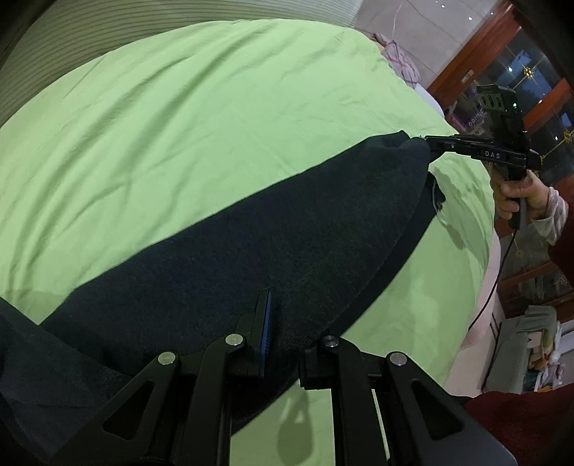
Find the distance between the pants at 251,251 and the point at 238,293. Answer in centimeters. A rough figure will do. It's about 3 cm.
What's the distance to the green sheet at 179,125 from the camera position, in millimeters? Around 206 mm.
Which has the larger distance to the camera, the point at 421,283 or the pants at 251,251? The farther one is the point at 421,283.
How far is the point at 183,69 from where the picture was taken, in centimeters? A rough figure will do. 22 cm, roughly.
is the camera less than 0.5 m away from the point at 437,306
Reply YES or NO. YES.
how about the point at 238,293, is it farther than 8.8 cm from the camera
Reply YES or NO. YES.
